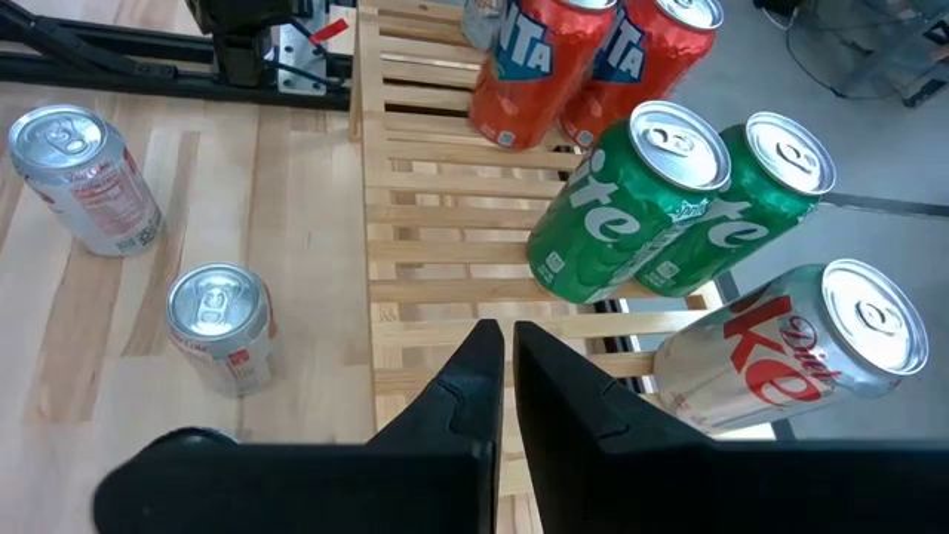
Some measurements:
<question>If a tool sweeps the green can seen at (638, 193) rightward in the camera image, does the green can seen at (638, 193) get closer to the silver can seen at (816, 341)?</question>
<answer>yes</answer>
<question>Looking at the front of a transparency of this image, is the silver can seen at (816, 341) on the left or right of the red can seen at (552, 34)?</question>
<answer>right</answer>
